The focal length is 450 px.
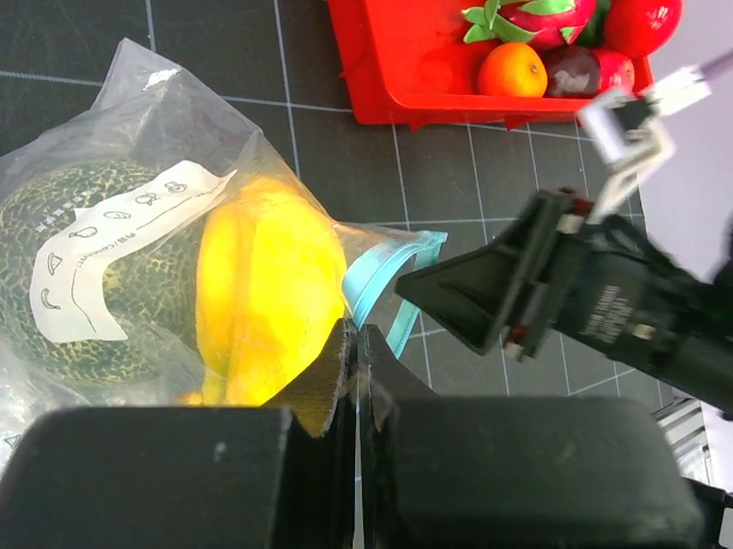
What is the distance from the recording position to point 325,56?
41.0cm

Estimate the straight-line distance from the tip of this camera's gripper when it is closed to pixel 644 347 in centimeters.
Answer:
16.1

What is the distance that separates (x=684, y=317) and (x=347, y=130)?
11.99 inches

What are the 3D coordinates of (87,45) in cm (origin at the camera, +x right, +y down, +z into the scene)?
(-19.4, -16.1, 30.8)

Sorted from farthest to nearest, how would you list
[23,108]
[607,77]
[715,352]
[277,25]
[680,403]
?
1. [680,403]
2. [607,77]
3. [277,25]
4. [23,108]
5. [715,352]

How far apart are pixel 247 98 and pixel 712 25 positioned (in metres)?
0.671

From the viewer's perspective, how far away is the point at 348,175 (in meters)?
0.409

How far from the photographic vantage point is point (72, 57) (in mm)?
303

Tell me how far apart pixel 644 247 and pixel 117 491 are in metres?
0.255

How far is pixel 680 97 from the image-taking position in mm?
205

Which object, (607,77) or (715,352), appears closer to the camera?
(715,352)

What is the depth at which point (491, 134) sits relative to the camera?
51.7 centimetres

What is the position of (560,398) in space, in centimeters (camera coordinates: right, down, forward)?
(1.5, 0.9, 3.5)

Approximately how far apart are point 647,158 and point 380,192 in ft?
0.803

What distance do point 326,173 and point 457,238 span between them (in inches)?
6.21

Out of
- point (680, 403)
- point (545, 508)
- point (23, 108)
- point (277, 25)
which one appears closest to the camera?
point (545, 508)

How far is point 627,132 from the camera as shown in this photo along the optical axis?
217 mm

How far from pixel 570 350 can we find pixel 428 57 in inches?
14.95

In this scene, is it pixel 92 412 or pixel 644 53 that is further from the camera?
pixel 644 53

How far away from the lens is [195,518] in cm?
2.9

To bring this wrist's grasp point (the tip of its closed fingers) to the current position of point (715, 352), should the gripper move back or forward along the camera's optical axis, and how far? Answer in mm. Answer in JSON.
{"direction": "forward", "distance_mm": 55}

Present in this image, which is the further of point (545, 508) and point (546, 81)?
point (546, 81)

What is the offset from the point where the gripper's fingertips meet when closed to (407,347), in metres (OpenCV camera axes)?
(0.040, 0.048, 0.274)

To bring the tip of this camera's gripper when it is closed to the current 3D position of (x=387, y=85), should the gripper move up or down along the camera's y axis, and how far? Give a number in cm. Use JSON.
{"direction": "up", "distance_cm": 16.5}

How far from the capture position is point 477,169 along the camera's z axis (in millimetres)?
497

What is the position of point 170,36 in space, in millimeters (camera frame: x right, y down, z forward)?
(-150, -184, 339)

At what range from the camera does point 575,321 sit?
0.791 ft
